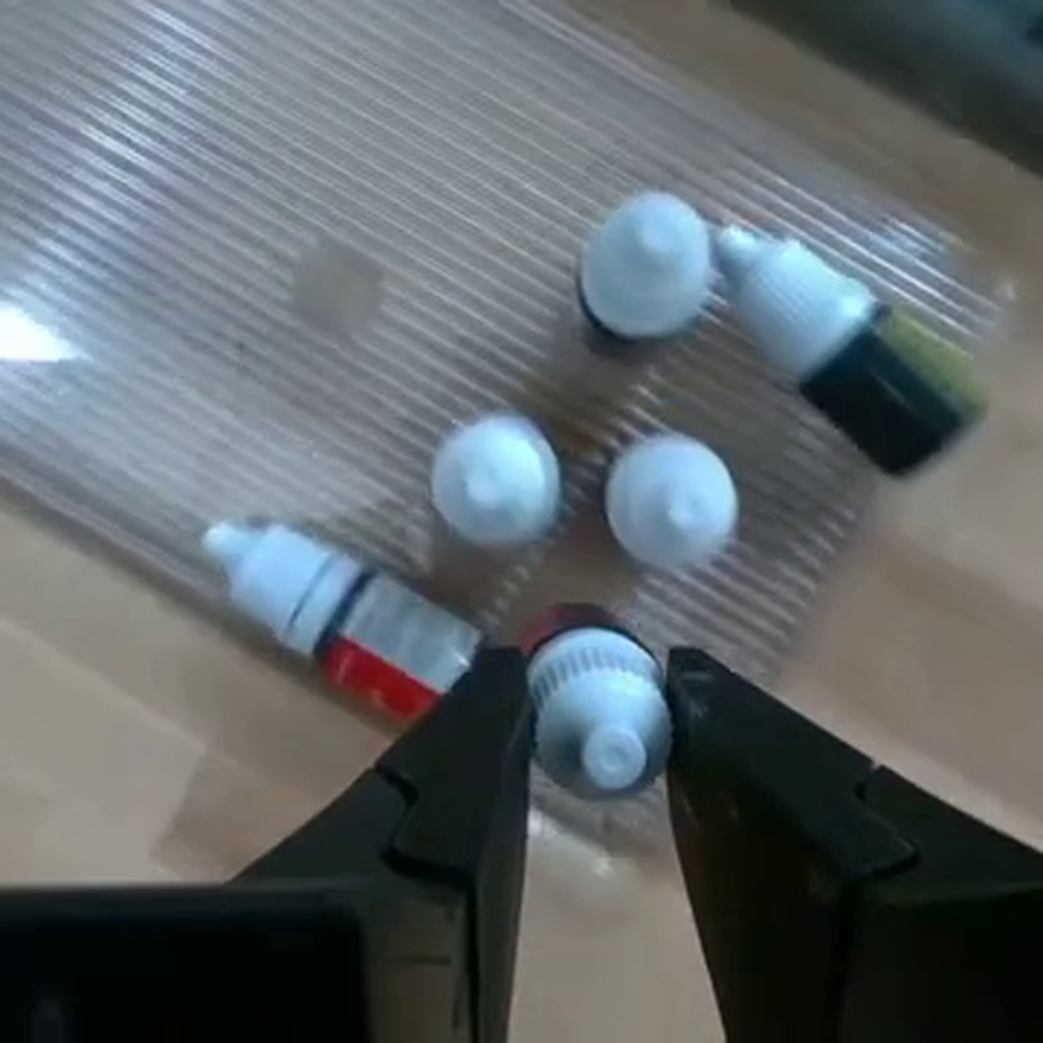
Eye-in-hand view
1. If the screen darkens row by row starting at the bottom, which of the white bottle cap at (x=493, y=462) or the small white-capped bottle at (x=650, y=270) goes dark first?
the white bottle cap
2. Suppose a caption reads 'the tiny white-capped bottle at (x=882, y=375) appears on the right side of the small white-capped bottle at (x=650, y=270)'. Is the caption in error?
no
3. Starting your eye at the small white-capped bottle at (x=650, y=270) in the image and moving it to the white bottle cap at (x=493, y=462), does your gaze move left or right?
left
4. If the tiny white-capped bottle at (x=882, y=375) is struck on the side facing away from the white bottle cap at (x=493, y=462), which way does it get knocked from the camera's view, left or right?
left
